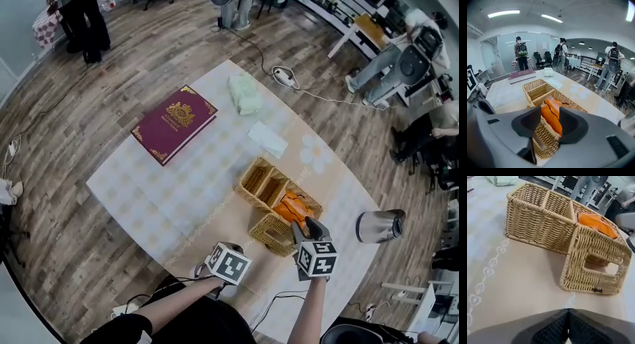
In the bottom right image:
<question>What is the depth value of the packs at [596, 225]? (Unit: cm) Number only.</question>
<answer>21.2</answer>
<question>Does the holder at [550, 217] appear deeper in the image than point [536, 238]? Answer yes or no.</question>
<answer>no</answer>
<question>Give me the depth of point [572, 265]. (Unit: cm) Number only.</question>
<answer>18.0</answer>
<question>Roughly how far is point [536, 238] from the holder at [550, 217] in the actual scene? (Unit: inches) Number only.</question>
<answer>2.4</answer>
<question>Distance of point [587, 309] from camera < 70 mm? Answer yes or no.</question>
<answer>no</answer>
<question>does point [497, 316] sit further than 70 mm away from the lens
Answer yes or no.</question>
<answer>yes</answer>
